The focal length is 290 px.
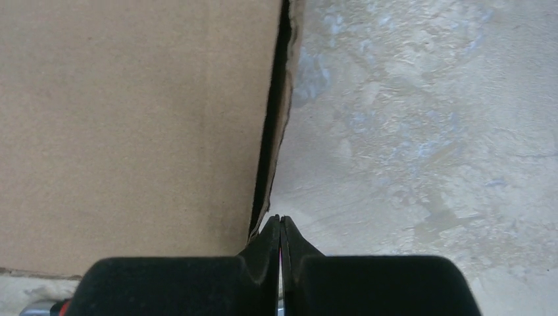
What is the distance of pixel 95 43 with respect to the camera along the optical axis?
0.400ft

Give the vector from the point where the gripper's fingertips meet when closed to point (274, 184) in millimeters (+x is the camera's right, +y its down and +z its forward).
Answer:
(-4, -13, 15)

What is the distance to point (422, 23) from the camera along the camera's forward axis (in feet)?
0.411

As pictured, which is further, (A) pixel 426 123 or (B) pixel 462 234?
(B) pixel 462 234

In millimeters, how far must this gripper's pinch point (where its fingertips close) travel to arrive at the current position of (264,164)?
26

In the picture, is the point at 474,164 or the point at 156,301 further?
the point at 474,164

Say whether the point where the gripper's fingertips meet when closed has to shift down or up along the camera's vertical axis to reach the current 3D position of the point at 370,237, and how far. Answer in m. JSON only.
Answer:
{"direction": "down", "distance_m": 0.024}

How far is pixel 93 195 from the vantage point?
0.152 meters

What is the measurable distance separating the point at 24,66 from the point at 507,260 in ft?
1.019

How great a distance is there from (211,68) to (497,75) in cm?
13.7

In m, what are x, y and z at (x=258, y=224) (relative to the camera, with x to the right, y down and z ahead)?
(-0.015, 0.035, 0.163)

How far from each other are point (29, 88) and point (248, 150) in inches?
4.07

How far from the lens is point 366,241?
190mm

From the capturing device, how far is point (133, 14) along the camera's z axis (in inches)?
4.63

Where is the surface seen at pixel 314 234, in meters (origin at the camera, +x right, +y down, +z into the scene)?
(0.020, 0.046, 0.185)

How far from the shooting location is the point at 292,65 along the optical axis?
127 millimetres

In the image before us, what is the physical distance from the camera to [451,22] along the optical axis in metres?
0.126

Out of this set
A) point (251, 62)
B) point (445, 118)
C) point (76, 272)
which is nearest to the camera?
point (251, 62)

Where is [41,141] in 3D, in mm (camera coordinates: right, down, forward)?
(-120, -10, 140)

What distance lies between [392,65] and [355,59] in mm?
18

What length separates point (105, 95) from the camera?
131 mm

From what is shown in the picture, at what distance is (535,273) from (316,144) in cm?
20.7

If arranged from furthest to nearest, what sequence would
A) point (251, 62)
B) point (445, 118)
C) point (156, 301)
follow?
point (445, 118)
point (251, 62)
point (156, 301)

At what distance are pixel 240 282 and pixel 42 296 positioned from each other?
0.819 ft

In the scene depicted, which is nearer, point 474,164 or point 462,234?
point 474,164

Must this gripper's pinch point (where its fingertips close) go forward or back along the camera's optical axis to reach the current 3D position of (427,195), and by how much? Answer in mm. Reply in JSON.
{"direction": "forward", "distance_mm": 25}

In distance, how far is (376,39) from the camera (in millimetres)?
128
